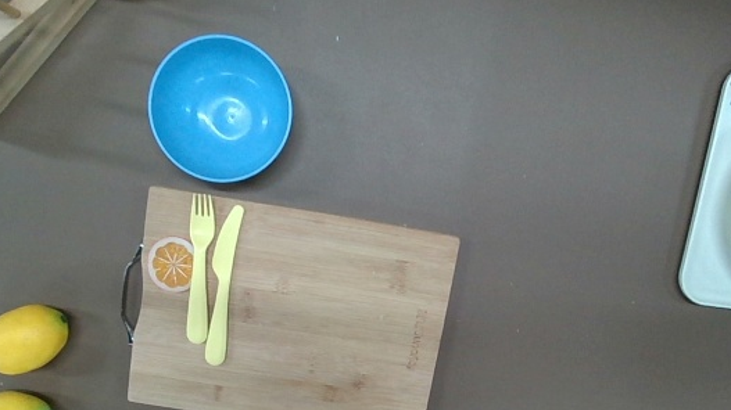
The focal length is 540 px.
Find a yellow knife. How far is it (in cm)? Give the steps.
Pixel: (225, 251)
Edge pixels: (211, 363), (231, 210)
Span in the image = sqrt((231 - 211)^2 + (363 - 210)^2) = 154 px
Real span: about 16.6 cm
Depth = focal length * real span / span in the image = 540 * 16.6 / 154 = 58.2 cm
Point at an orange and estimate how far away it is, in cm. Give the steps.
Pixel: (169, 265)
Edge pixels: (169, 237), (169, 290)
Span in the image = 290 - 237 = 53 px
Real span: about 5.6 cm
Depth = focal length * real span / span in the image = 540 * 5.6 / 53 = 57.1 cm
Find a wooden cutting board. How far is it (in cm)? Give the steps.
Pixel: (339, 299)
Edge pixels: (143, 294), (439, 339)
Span in the image = sqrt((439 - 143)^2 + (339 - 294)^2) = 299 px
Real span: about 32.3 cm
Depth = focal length * real span / span in the image = 540 * 32.3 / 299 = 58.3 cm
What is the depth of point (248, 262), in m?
0.57
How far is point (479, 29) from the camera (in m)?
0.55
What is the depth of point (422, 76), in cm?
56.0
